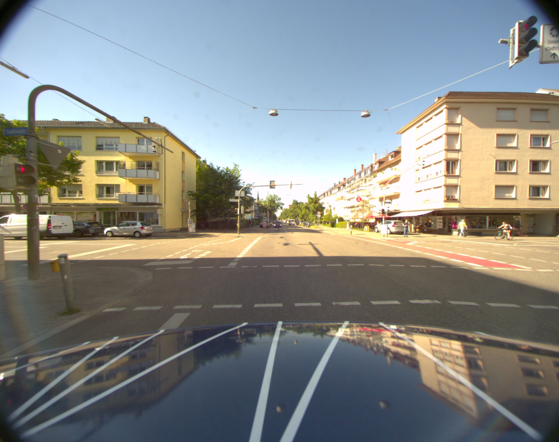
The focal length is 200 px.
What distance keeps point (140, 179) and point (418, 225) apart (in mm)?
35939

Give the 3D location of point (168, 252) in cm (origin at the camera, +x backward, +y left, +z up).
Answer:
(-1036, 589, -153)

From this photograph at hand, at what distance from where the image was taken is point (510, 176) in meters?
21.2

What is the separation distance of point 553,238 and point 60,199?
5425cm

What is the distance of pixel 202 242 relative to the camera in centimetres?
1455

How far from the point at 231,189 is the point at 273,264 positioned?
81.0 ft

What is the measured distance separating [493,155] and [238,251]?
28754mm

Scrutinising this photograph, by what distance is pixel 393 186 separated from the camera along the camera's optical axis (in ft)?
110

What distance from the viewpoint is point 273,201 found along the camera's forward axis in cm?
6690

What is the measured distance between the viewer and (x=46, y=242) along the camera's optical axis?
44.6 feet

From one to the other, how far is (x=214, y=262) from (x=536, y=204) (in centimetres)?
3354

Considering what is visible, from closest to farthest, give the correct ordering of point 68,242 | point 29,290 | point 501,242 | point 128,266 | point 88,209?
point 29,290 → point 128,266 → point 68,242 → point 501,242 → point 88,209

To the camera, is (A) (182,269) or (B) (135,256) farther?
(B) (135,256)

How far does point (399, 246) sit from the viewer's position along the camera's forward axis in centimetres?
1274

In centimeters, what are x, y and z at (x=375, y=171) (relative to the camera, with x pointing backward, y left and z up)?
(-3958, -1914, 1040)

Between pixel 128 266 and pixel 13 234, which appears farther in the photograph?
pixel 13 234

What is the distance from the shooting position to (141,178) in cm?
2211

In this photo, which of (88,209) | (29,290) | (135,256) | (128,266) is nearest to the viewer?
(29,290)

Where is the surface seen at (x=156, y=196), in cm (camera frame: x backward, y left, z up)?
(-2223, 1412, 306)

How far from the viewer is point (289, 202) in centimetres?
6913

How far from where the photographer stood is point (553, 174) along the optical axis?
21377mm

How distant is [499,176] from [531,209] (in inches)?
171

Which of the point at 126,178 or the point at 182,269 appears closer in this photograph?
the point at 182,269
